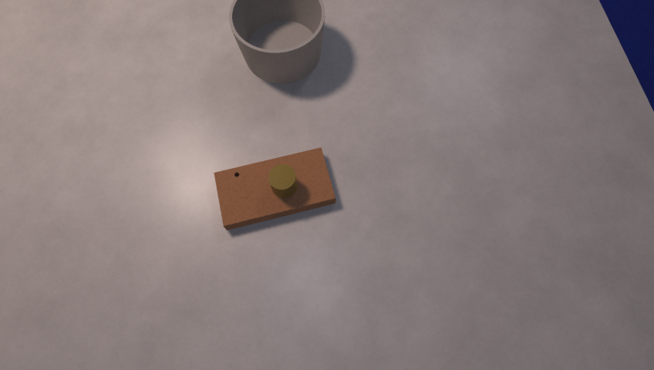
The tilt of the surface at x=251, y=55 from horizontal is 85 degrees.
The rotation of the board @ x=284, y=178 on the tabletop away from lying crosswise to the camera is 15 degrees.
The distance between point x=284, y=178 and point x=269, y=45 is 22.6cm.
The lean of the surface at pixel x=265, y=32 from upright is 90 degrees.
